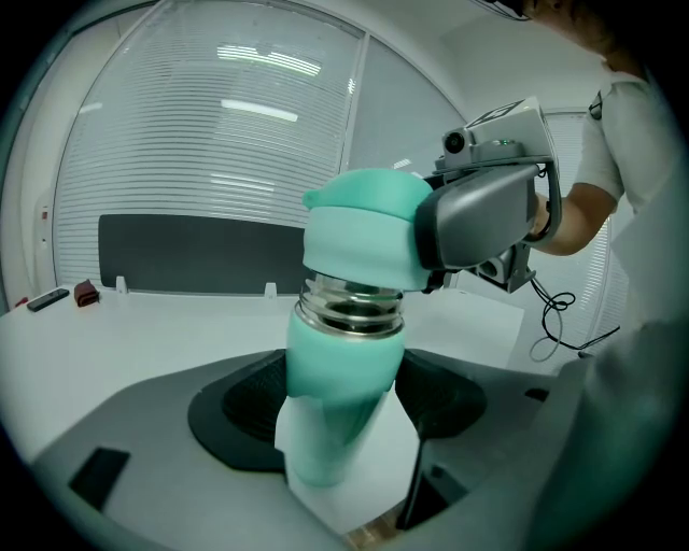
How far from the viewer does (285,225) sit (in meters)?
0.543

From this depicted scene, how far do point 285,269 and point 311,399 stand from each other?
21.13 inches

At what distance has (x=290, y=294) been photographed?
593 millimetres

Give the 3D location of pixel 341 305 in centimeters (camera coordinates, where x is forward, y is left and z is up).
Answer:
(6.1, 0.1, -1.2)

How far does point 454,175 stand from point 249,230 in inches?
21.39

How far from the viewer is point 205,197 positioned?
39.9 centimetres

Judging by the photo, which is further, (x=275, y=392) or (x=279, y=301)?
(x=279, y=301)

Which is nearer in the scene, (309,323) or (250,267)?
(309,323)

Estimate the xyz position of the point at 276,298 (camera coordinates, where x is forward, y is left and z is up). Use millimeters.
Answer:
(548, 242, -92)

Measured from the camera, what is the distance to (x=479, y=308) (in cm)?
71.2

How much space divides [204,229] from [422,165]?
3.714 feet

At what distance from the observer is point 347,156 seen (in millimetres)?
602

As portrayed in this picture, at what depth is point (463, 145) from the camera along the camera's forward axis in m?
0.092

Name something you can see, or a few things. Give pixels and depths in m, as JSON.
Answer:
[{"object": "teal lid", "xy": [361, 242], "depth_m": 0.049}, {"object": "black panel", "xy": [195, 253], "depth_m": 0.403}]

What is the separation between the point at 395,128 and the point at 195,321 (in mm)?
1168

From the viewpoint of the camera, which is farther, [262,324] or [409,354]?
[262,324]

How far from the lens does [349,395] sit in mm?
62

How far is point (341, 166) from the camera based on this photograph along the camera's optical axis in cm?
60.1
